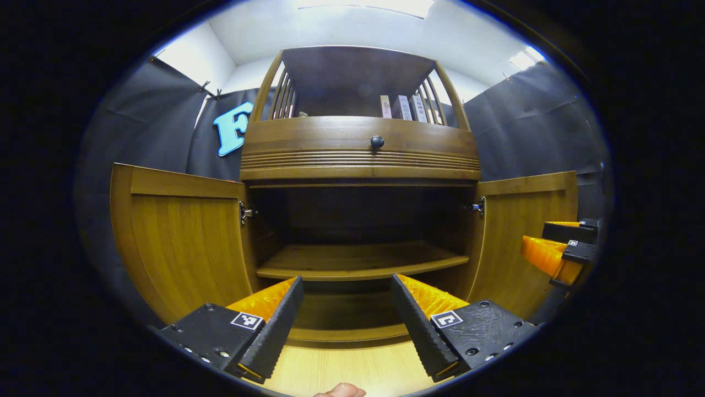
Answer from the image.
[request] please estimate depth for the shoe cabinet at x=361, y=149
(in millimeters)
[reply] 328 mm.
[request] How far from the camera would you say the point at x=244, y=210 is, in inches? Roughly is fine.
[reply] 12 in.
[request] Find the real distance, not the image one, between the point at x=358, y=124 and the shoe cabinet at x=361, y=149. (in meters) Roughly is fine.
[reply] 0.06 m.
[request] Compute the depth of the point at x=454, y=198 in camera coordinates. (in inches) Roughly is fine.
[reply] 18 in.
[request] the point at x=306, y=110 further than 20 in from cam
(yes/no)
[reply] Yes.
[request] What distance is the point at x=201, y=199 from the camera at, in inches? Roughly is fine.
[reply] 8 in.
